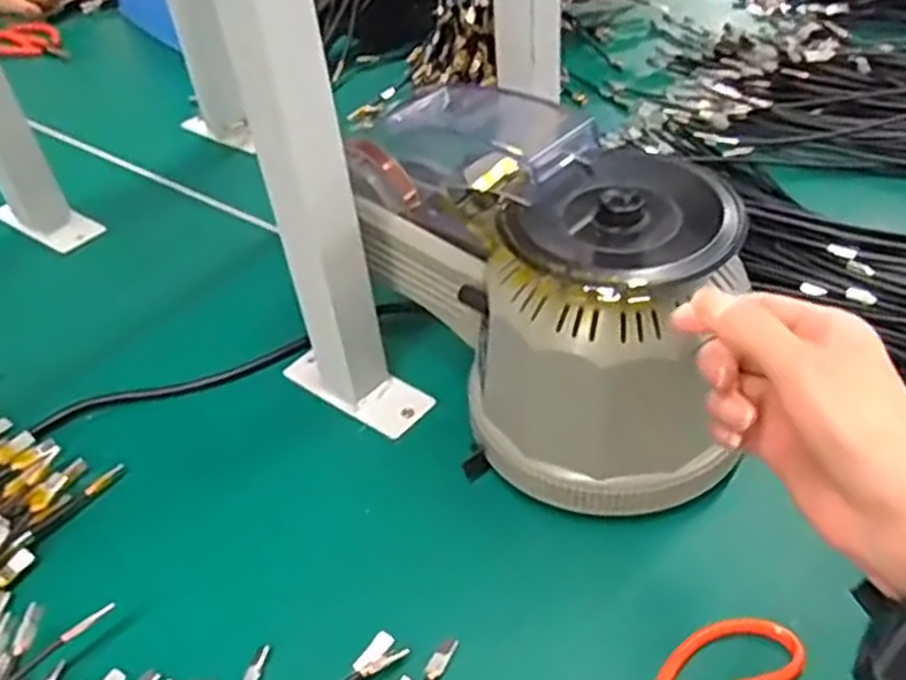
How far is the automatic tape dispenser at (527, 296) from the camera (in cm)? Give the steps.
Opposite edges: (552, 101), (554, 508)
Real size ≈ 22.8 cm
Size in pixels = √((554 - 552)² + (508 - 101)²) = 407 px
Focal length ≈ 820 px
Depth = focal length · real size / size in pixels = 820 · 22.8 / 407 = 45.9 cm
